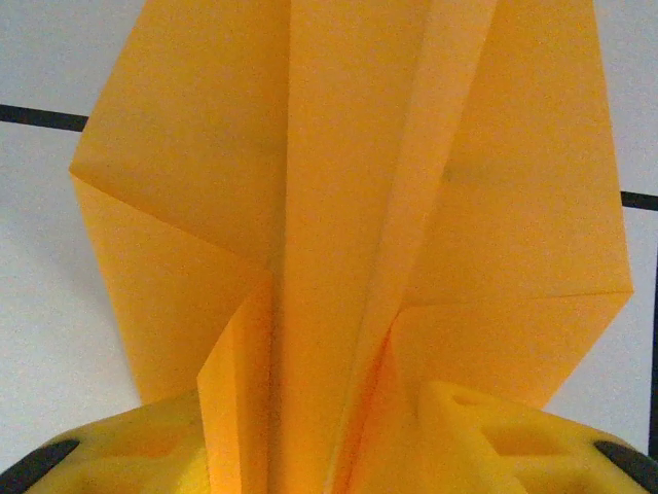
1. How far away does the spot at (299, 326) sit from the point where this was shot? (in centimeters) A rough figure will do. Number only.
10
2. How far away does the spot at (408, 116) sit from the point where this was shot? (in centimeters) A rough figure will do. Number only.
10
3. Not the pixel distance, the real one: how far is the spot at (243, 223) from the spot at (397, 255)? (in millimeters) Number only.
39
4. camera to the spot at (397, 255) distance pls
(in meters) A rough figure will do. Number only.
0.10
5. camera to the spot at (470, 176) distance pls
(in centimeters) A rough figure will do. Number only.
11
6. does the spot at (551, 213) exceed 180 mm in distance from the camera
No
